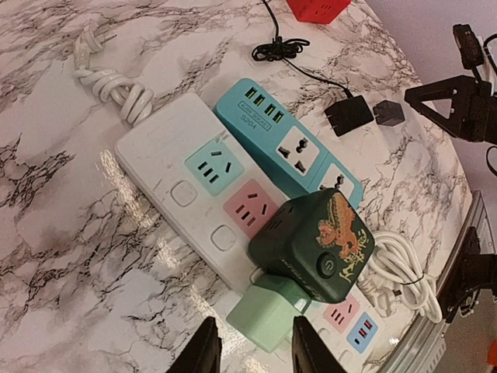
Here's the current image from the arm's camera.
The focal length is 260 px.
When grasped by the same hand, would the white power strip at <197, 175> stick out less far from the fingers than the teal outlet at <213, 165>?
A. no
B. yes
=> A
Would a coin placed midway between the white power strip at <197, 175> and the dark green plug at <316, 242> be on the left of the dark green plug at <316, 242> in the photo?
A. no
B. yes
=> B
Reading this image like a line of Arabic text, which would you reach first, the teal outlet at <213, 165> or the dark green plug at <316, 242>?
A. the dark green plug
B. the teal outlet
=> A
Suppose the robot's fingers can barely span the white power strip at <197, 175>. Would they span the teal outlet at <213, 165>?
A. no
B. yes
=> B
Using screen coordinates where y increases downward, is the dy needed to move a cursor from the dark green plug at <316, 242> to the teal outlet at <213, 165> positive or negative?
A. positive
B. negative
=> B
